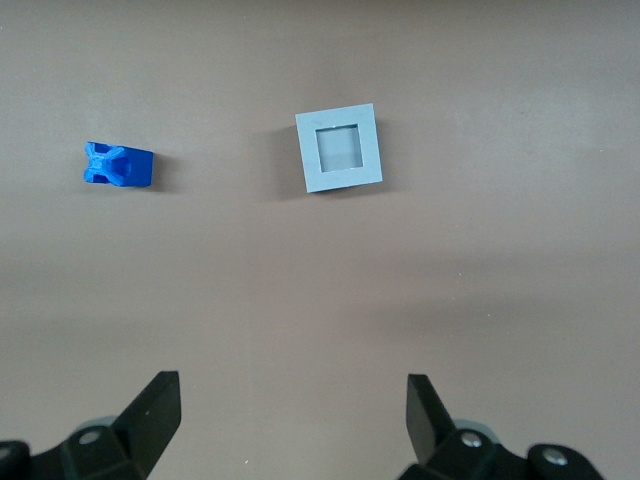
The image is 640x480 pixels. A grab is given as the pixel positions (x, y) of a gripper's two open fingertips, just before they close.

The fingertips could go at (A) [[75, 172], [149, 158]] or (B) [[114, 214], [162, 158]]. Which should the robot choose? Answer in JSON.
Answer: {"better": "A", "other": "slips"}

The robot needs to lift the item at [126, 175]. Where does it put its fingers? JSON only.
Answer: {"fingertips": [[90, 186], [134, 141]]}

